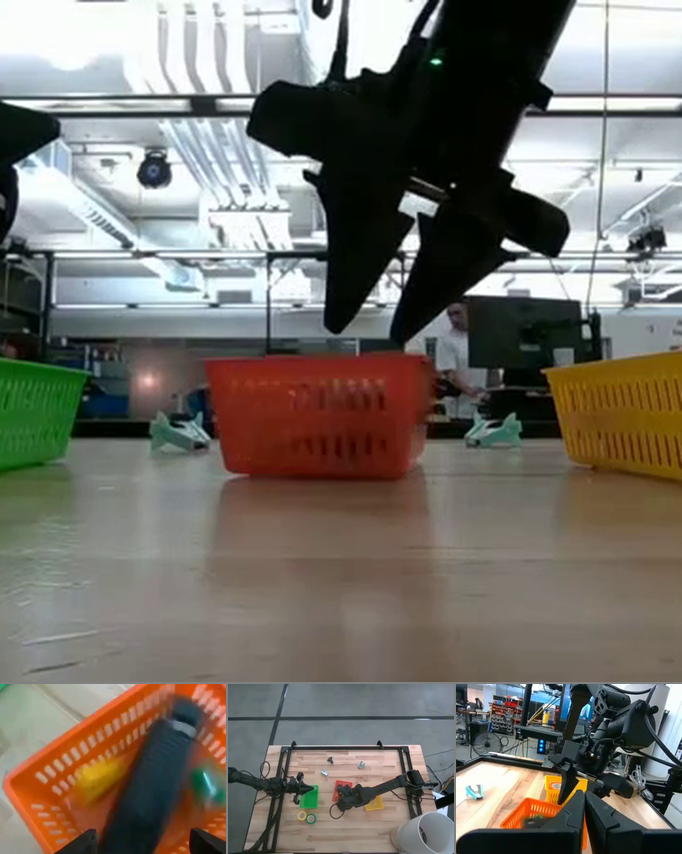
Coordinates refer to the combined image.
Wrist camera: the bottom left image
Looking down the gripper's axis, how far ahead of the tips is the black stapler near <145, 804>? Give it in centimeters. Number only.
4.6

